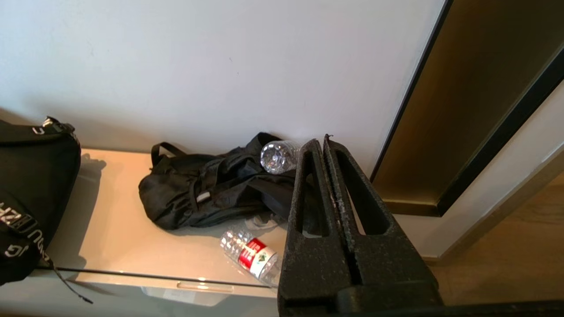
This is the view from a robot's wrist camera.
Tell me if the surface at (x=517, y=187) is farther away than the surface at (x=461, y=128). (Y/N)
Answer: Y.
Give me the range from the camera to the surface at (x=245, y=202). Give it in meters. Tell me briefly.
Answer: The depth is 0.581 m.
Estimate how far from the lens the surface at (x=491, y=251) is. Give it in meters. Tell me briefly.
Answer: Looks like 1.513 m.
quick check: the surface at (x=544, y=75) or the surface at (x=137, y=169) closer to cam? Tell me briefly.
Answer: The surface at (x=544, y=75) is closer to the camera.
